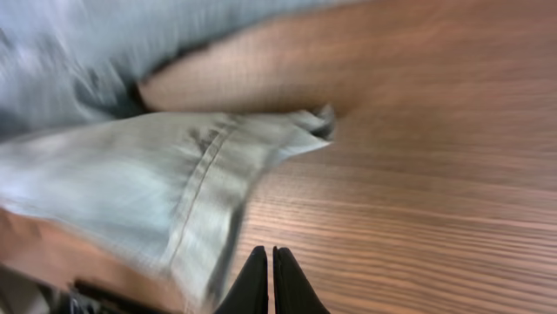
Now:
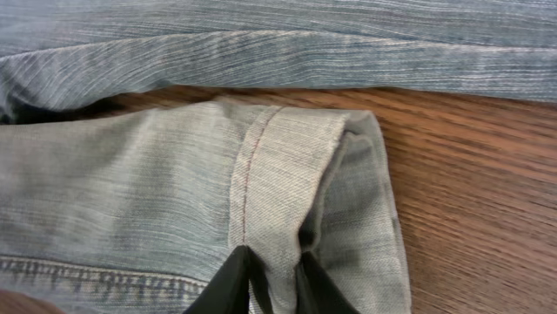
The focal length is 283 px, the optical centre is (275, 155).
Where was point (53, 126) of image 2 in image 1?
[130, 120]
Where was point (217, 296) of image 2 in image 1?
on the gripper
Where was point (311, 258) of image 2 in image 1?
on the gripper
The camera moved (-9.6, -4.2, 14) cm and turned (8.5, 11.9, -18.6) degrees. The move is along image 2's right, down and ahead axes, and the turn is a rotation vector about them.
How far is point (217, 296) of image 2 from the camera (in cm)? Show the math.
In image 1: it moves with the camera, so can't triangulate
Depth by eye ~ 6.1 cm
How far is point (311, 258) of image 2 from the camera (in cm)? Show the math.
In image 1: it moves with the camera, so can't triangulate
Depth by eye ~ 8.0 cm
